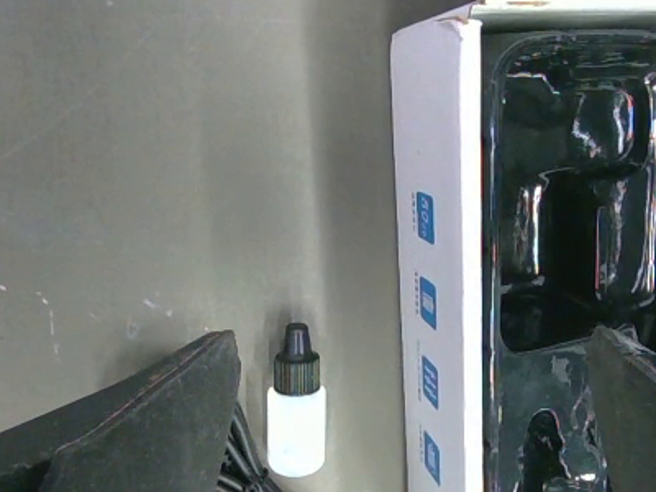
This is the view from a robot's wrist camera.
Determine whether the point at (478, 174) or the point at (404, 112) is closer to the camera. The point at (478, 174) is closer to the camera.
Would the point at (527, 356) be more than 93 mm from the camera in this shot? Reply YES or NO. YES
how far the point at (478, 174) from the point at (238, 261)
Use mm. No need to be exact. Approximately 91 mm.
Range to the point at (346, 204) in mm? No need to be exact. The camera is 230 mm from the point at (346, 204).
